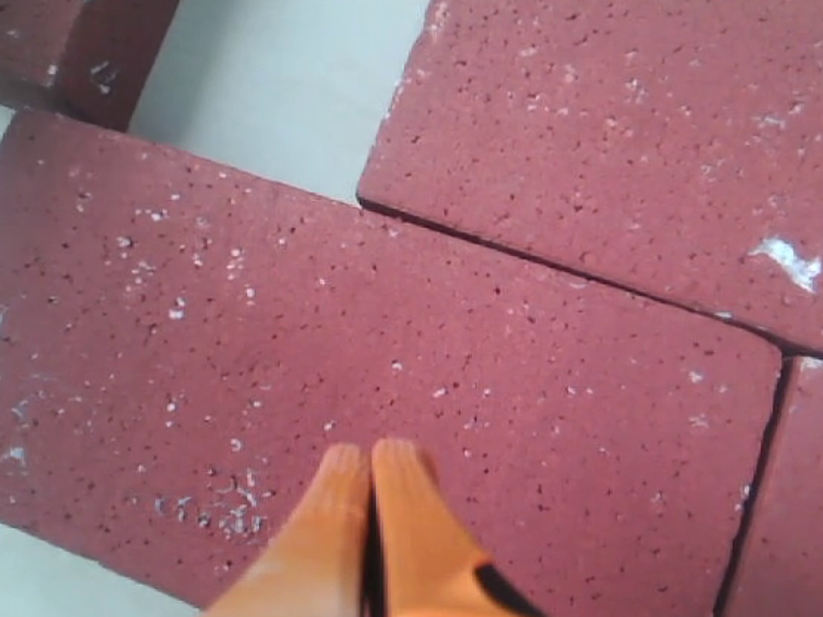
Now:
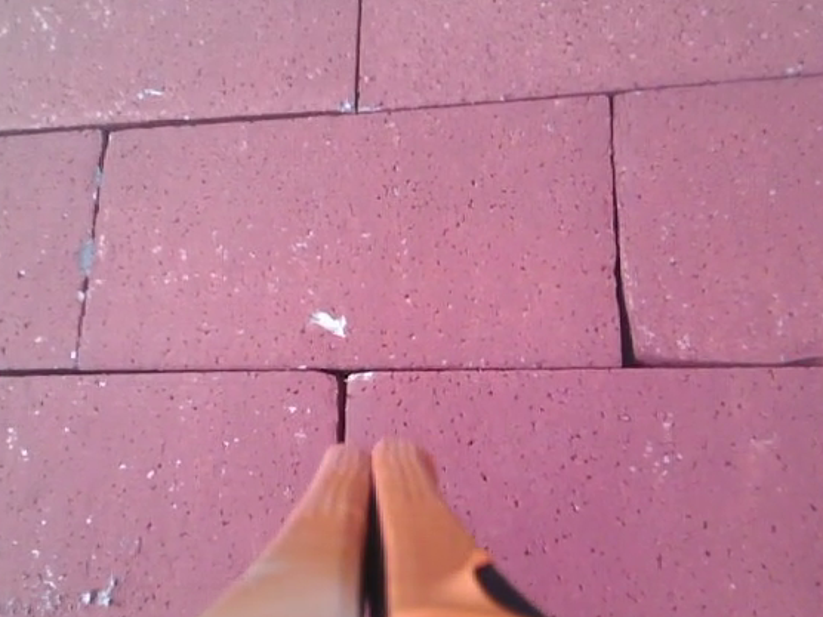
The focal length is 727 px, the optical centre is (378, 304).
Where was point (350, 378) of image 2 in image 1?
[806, 361]
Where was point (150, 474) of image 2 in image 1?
[438, 392]
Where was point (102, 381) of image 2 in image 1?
[394, 228]
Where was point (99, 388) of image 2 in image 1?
[387, 238]
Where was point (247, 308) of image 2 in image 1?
[657, 193]
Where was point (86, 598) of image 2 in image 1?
hidden
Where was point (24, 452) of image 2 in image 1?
[249, 291]
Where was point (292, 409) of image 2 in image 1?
[695, 376]
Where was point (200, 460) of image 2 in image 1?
[522, 400]
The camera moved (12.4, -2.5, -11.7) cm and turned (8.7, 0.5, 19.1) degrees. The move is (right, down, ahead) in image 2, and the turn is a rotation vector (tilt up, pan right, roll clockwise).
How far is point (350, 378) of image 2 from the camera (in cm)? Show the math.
Same point in image 1: (806, 361)
Lens distortion: small
Corrected for the turn = (806, 361) rotated by (-8.7, -0.5, -19.1) degrees = (814, 327)
Parallax in x = 814 - 350 = 464 px
Pixels from centre = 814 - 378 = 436 px
Depth = (focal length * move right - pixels from centre * move ahead) / parallax = (727 * 12.4 - 436 * (-11.7)) / 464 = (9014.8 - (-5101.2)) / 464 = 14116 / 464 = 30.4 cm
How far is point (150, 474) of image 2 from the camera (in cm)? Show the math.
Same point in image 1: (438, 392)
Lens distortion: small
Corrected for the turn = (438, 392) rotated by (-8.7, -0.5, -19.1) degrees = (478, 480)
Parallax in x = 478 - 150 = 328 px
Pixels from centre = 478 - 378 = 100 px
Depth = (focal length * move right - pixels from centre * move ahead) / parallax = (727 * 12.4 - 100 * (-11.7)) / 328 = (9014.8 - (-1170)) / 328 = 10184.8 / 328 = 31.1 cm
